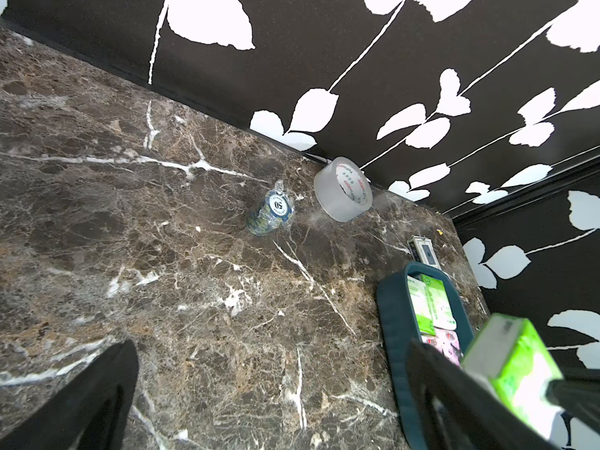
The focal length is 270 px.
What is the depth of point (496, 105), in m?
0.471
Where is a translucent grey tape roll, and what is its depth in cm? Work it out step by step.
Position in the image: (351, 205)
Endpoints: (326, 166), (358, 214)
Size in the image = sqrt((358 - 326)^2 + (214 - 166)^2) = 58 px
Physical size ≈ 9.3 cm
Depth = focal length * physical size / size in the image = 270 * 9.3 / 58 = 43.3 cm
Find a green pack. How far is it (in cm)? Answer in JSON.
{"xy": [417, 294], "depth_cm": 40.3}
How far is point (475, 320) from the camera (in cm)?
60.8
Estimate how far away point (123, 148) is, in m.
0.296
